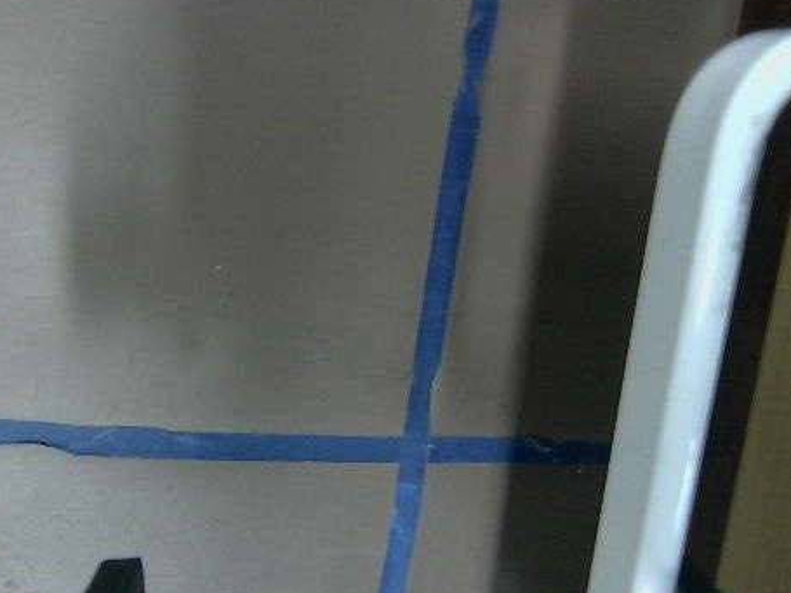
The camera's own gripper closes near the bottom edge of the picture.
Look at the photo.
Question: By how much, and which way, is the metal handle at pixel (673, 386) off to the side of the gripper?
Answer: From here, 0.054 m to the right.

